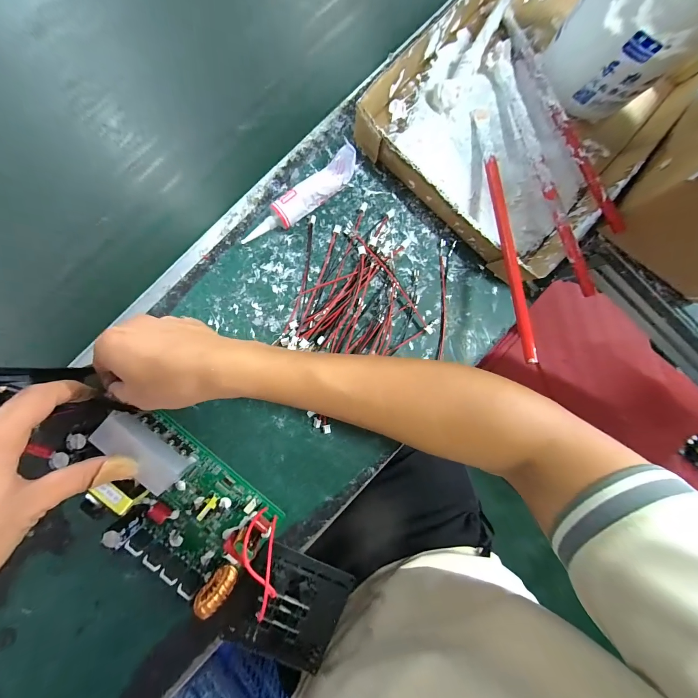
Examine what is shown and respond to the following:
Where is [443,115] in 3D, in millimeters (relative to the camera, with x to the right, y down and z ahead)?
(98, -242, 305)

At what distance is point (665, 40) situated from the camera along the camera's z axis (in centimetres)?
24.0

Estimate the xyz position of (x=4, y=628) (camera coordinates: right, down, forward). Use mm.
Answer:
(-322, 262, 276)

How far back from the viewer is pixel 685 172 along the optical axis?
0.245 metres

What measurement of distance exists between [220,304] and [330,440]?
17.4cm

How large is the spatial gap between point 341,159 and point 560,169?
0.244 metres

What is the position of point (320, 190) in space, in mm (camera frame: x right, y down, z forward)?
(-27, -150, 280)

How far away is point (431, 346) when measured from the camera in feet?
0.990

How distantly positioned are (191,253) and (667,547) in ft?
1.291

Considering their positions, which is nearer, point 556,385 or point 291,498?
point 291,498

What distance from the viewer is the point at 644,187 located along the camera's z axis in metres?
0.285

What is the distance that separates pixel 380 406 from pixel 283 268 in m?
0.176

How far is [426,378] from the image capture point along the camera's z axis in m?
0.197

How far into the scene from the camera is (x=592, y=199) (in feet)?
1.006

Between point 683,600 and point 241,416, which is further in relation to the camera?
point 241,416

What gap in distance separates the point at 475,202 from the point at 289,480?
1.125 feet

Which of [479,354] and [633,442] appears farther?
[633,442]

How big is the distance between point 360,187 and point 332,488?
30.7cm

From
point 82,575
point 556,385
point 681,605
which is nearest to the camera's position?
point 681,605

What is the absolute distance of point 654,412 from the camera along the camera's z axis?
0.868 m

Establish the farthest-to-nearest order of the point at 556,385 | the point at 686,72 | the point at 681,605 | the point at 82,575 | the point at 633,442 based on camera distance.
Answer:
the point at 633,442
the point at 556,385
the point at 686,72
the point at 82,575
the point at 681,605

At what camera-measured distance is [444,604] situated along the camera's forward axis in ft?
0.962

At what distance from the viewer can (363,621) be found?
0.339 meters
